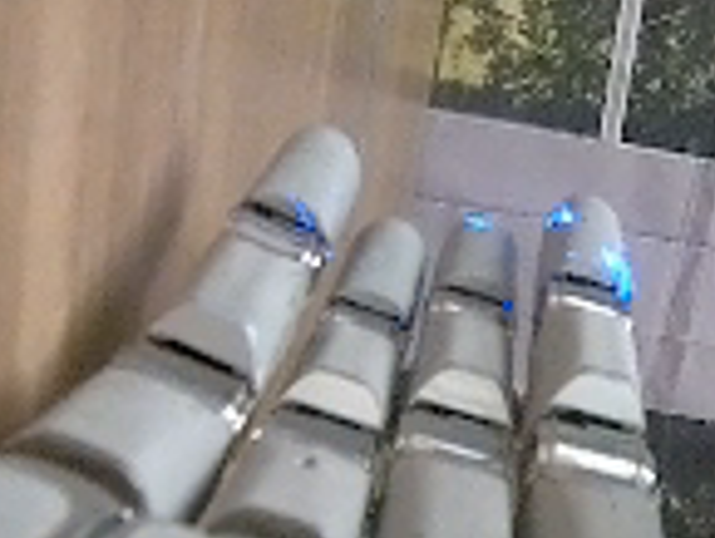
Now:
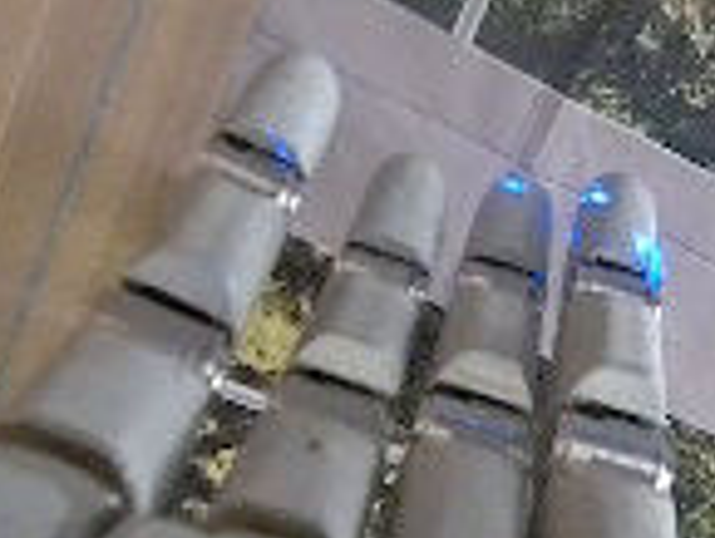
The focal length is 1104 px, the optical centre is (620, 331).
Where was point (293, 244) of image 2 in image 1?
hidden
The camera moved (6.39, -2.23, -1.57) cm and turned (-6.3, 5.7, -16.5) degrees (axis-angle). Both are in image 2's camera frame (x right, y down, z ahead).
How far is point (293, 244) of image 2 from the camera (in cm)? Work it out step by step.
Same point in image 1: hidden, so can't triangulate
Estimated depth ≈ 69.2 cm
